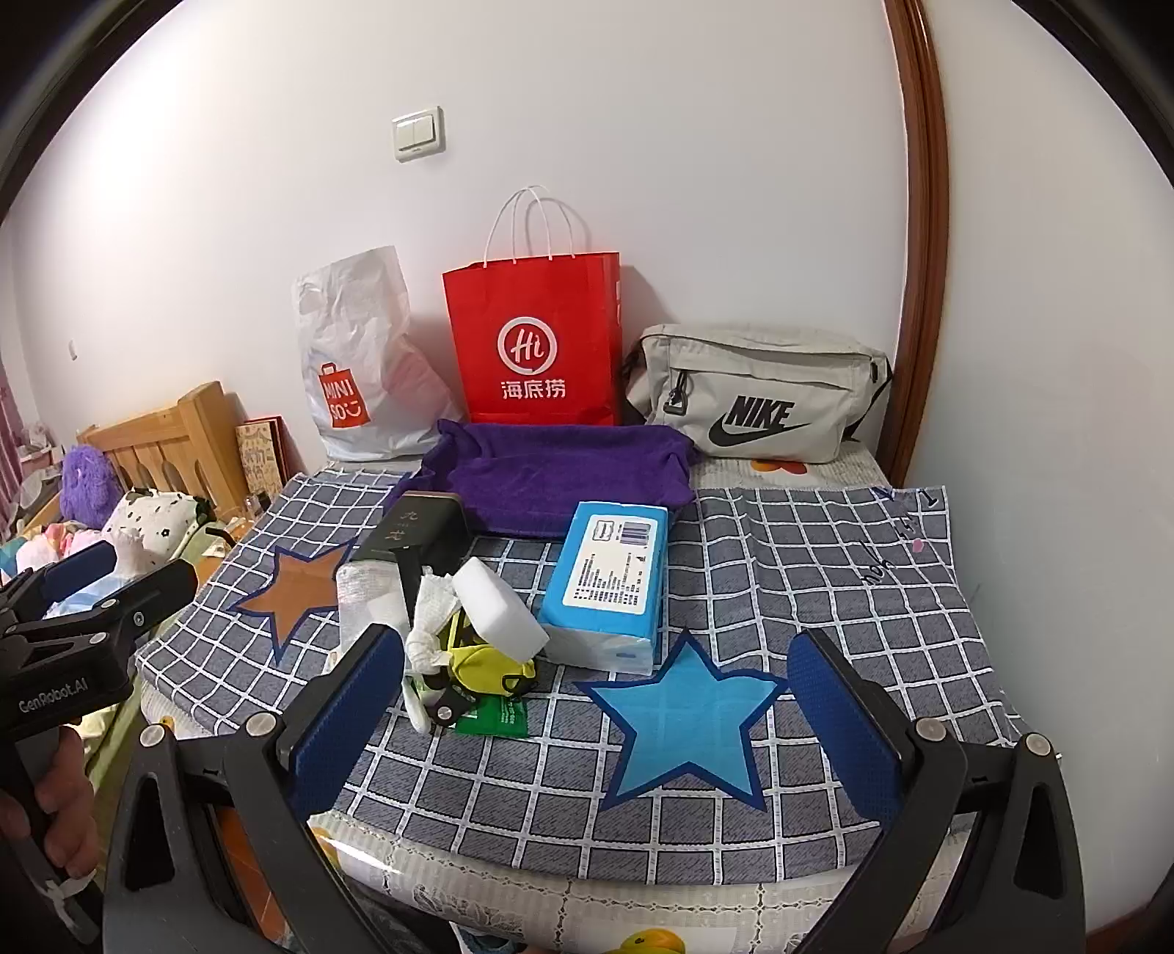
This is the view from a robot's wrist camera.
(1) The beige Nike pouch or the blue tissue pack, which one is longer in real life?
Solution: beige Nike pouch
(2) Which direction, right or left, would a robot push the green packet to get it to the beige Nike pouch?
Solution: right
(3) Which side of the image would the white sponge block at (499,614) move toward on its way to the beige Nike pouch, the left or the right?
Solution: right
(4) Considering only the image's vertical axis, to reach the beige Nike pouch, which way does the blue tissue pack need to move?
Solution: up
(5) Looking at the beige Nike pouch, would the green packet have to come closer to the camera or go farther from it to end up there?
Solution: farther
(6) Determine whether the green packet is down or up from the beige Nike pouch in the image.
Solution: down
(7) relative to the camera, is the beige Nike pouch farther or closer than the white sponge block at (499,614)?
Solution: farther
